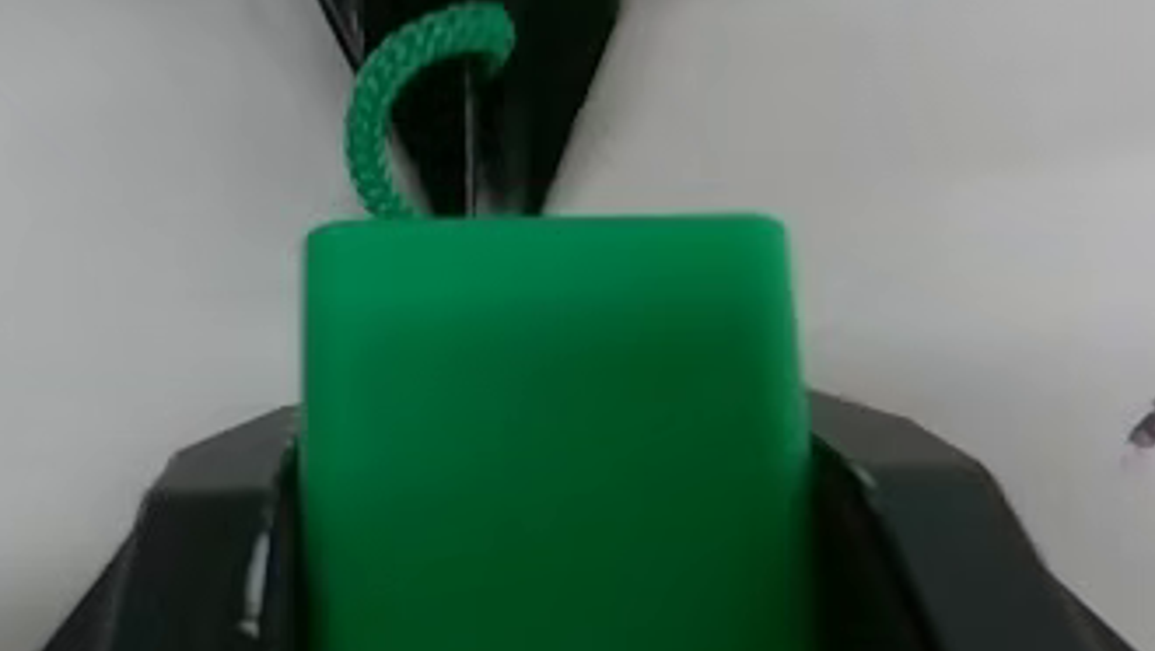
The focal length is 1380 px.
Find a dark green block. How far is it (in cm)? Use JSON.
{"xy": [561, 523], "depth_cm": 7.6}
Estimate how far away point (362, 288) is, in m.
0.080
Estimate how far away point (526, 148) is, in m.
0.095
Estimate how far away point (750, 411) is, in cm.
7.7
